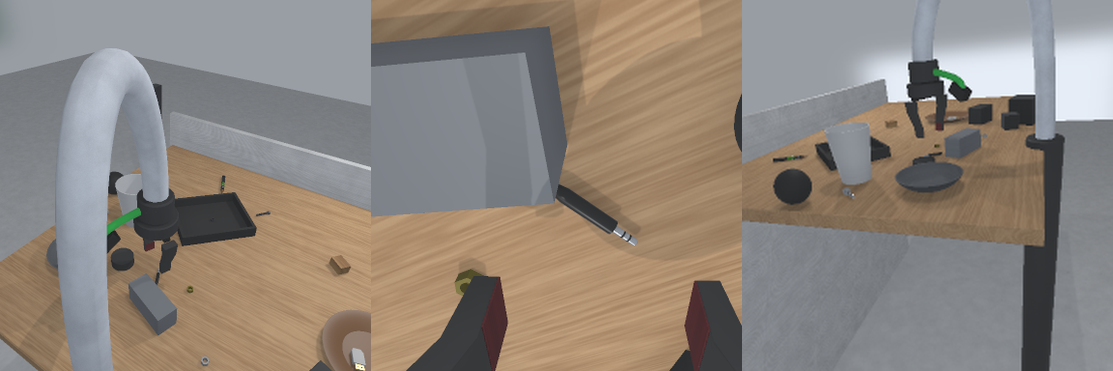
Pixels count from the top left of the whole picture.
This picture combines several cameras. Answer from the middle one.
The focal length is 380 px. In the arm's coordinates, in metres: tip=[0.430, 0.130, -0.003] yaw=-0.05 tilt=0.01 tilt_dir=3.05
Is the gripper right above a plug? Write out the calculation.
Plug: pixel (592, 213)
Where the gripper would land: (600, 219)
Error right in the picture ~ -0.003 m
Error up in the picture ~ 0.003 m
Picture right, in the arm's axes = (cos(yaw), sin(yaw)) = (cos(-0.05), sin(-0.05)) = (0.999, -0.050)
Picture up, in the arm's axes = (-sin(yaw), cos(yaw)) = (0.050, 0.999)
Move = error right * picture right + error up * picture up = -0.003 * (0.999, -0.050) + 0.003 * (0.050, 0.999) = (-0.003, 0.003) m
New position = tip + move = (0.430, 0.130) + (-0.003, 0.003) = (0.427, 0.133) m
Length of the move = sqrt((-0.003)**2 + 0.003**2) = 0.004 m
Lined up (within 0.02 m)? 0.004 < 0.02, so yes
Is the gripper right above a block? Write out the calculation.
Block: pixel (422, 127)
Where the gripper would land: (600, 219)
Error right in the picture ~ -0.048 m
Error up in the picture ~ 0.054 m
Picture right, in the arm's axes = (cos(yaw), sin(yaw)) = (cos(-0.05), sin(-0.05)) = (0.999, -0.050)
Picture up, in the arm's axes = (-sin(yaw), cos(yaw)) = (0.050, 0.999)
Move = error right * picture right + error up * picture up = -0.048 * (0.999, -0.050) + 0.054 * (0.050, 0.999) = (-0.045, 0.056) m
New position = tip + move = (0.430, 0.130) + (-0.045, 0.056) = (0.385, 0.186) m
Length of the move = sqrt((-0.045)**2 + 0.056**2) = 0.072 m
Lined up (within 0.02 m)? 0.072 >= 0.02, so no
